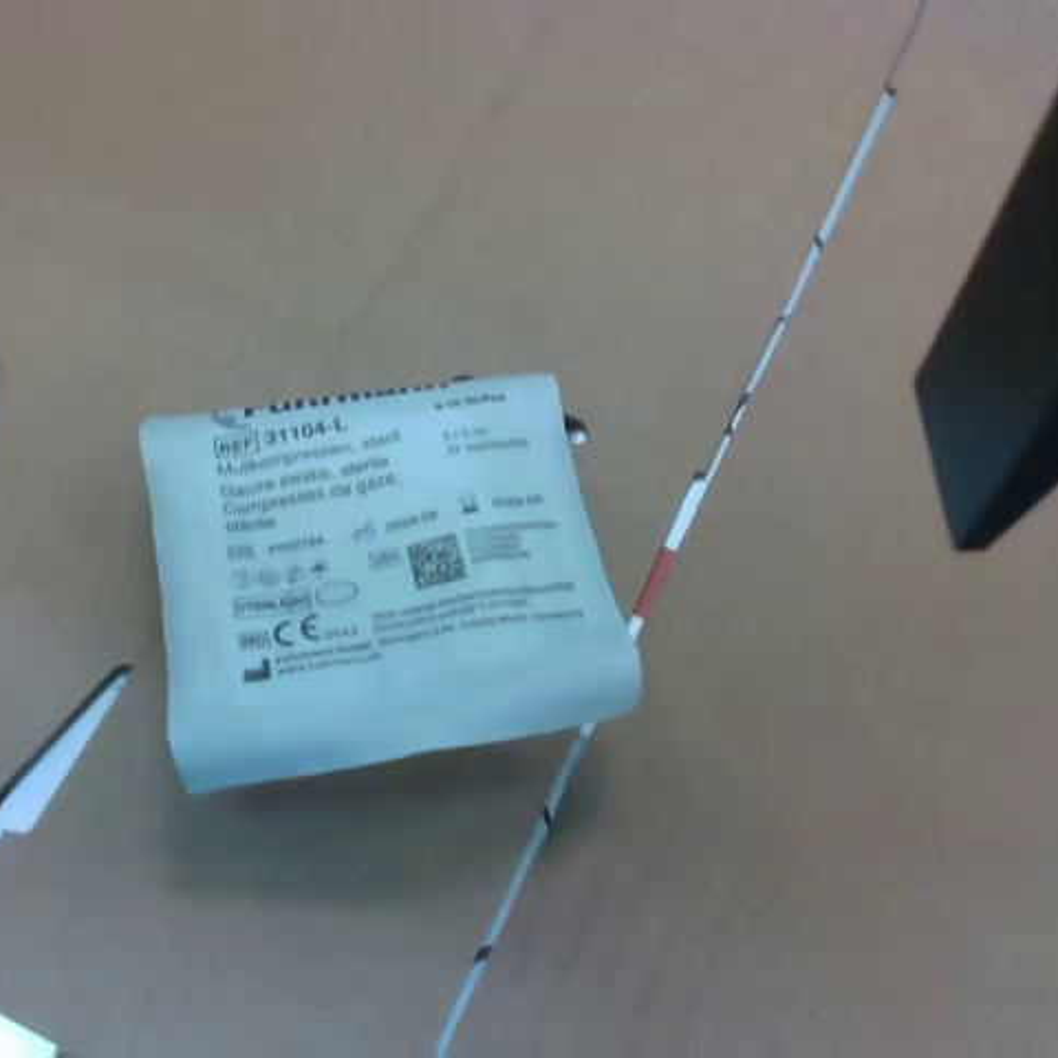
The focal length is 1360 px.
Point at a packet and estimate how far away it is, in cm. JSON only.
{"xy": [386, 578], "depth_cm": 21.3}
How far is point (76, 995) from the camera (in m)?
0.21
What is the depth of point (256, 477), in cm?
22.5
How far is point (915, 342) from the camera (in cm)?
26.4
